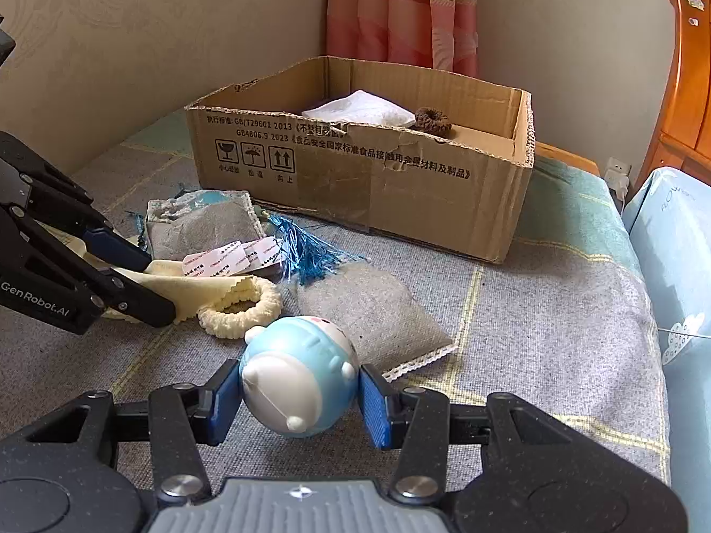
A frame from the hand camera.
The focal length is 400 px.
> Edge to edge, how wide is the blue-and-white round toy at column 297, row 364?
Around 0.039 m.
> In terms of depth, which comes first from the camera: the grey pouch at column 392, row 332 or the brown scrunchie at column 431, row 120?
The grey pouch.
